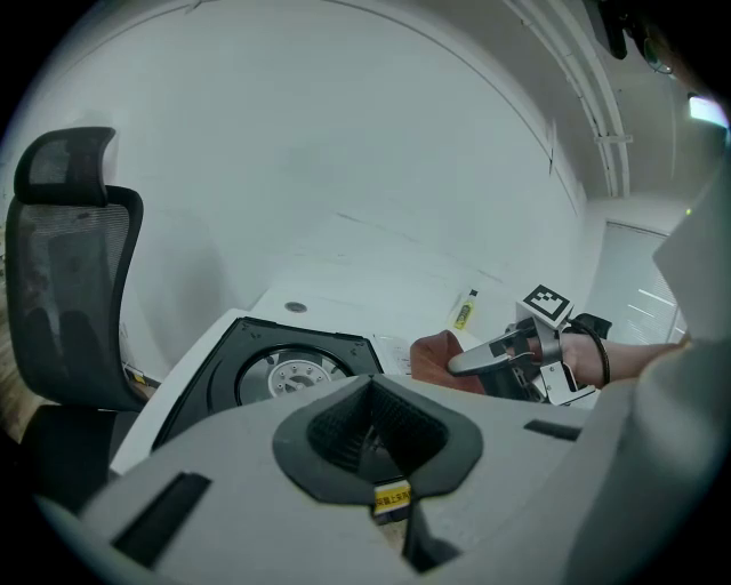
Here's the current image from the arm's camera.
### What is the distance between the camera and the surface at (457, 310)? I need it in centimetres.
82.2 cm or so.

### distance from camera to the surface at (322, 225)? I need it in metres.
Estimated at 0.554 m.

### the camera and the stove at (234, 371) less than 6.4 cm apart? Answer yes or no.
no

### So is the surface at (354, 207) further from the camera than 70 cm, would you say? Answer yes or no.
no

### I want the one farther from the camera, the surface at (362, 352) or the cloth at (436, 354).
The surface at (362, 352).

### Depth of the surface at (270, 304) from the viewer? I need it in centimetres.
That's 46.3 cm.

